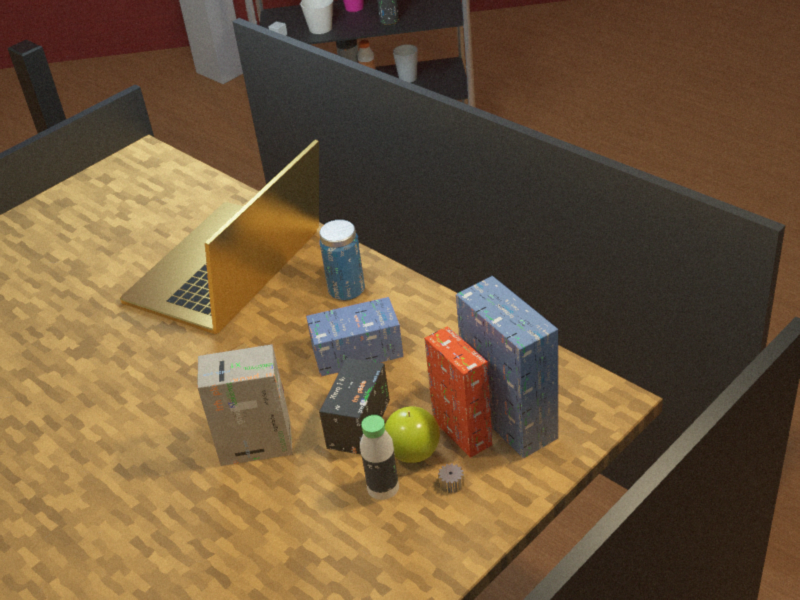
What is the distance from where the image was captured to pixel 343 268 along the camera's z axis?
1813mm

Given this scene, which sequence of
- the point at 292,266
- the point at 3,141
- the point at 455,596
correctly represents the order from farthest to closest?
the point at 3,141, the point at 292,266, the point at 455,596

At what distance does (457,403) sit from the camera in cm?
152.0

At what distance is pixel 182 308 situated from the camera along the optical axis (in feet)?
6.138

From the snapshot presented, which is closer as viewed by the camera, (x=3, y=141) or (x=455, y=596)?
(x=455, y=596)

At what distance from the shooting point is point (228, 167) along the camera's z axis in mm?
3440

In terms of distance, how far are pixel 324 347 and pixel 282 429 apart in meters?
0.173

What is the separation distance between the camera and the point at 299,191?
1.893 m

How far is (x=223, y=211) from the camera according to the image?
2085mm

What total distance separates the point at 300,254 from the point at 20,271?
20.58 inches

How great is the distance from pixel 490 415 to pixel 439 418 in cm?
9.4

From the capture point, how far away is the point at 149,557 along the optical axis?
4.869 ft

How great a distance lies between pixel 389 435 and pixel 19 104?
2.854m

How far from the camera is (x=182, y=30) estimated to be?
4082mm

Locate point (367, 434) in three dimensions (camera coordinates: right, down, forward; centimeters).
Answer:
(-4.3, 17.8, 145.2)

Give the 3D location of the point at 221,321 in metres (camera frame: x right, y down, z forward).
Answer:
(-0.297, 0.036, 1.820)

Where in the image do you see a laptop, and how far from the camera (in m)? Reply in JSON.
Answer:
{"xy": [234, 251], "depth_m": 1.766}

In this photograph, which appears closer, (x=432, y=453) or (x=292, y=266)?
(x=432, y=453)
